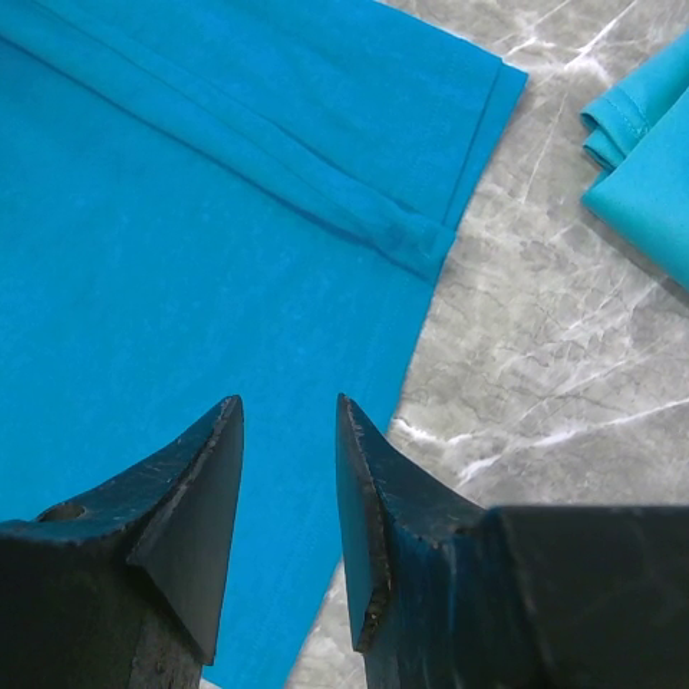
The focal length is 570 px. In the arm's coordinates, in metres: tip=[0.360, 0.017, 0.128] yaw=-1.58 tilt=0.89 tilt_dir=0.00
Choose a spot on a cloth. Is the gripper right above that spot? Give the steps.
Cloth: at (671, 139)
Where the gripper would land: (302, 383)
Gap right in the picture: about 0.158 m
Gap up in the picture: about 0.104 m
Picture right, in the arm's axes = (cos(yaw), sin(yaw)) = (cos(-1.58), sin(-1.58)) = (-0.009, -1.000)
Picture up, in the arm's axes = (-sin(yaw), cos(yaw)) = (1.000, -0.009)
Move = gap right * picture right + gap up * picture up = 0.158 * (-0.009, -1.000) + 0.104 * (1.000, -0.009) = (0.103, -0.159) m
Goal = tip + move = (0.360, 0.017) + (0.103, -0.159) = (0.463, -0.142) m
Length of the move = sqrt(0.103^2 + (-0.159)^2) = 0.189 m
Lined up (within 0.02 m)? 0.189 >= 0.02, so no
